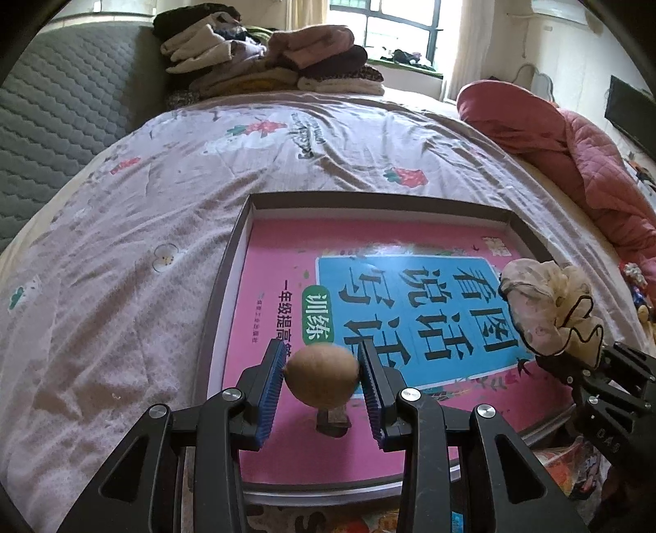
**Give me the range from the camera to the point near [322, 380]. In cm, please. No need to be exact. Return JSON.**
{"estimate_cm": 10}

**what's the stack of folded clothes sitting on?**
The folded clothes are on the bed, at the far end of the patterned sheet.

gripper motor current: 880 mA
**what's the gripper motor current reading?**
The gripper motor current is 880 mA.

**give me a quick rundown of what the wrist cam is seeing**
It's a bedroom, with a shallow box holding a printed cover with Chinese text on a patterned sheet. A black gripper in front has a round brown object between its jaws, and another black gripper at the right has a scrunchie. Folded clothes are piled at the back near a window, with a puffy quilt on the right.

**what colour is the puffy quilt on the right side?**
The quilt is pink.

